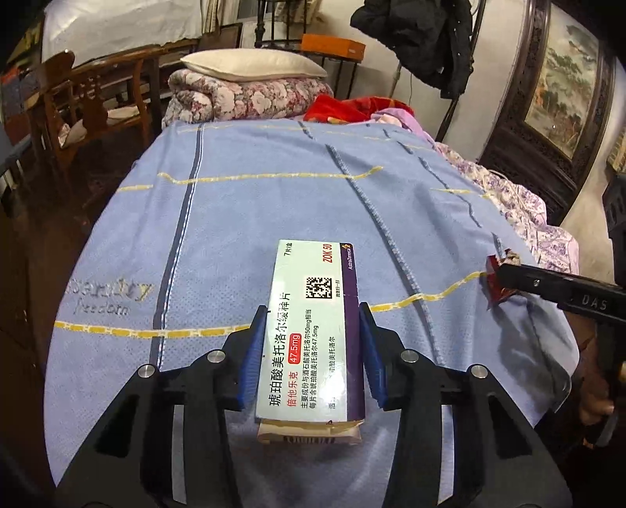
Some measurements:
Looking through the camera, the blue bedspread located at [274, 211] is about 0.197 m away.
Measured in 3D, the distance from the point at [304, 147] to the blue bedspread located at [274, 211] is 0.135 m.
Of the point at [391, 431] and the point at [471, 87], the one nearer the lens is the point at [391, 431].
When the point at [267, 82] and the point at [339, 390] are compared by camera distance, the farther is the point at [267, 82].
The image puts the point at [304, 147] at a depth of 0.288 m.
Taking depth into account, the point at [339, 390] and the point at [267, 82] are 1.096 m apart.
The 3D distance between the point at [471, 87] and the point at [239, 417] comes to 1.623 m.
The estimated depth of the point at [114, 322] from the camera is 0.107 m.
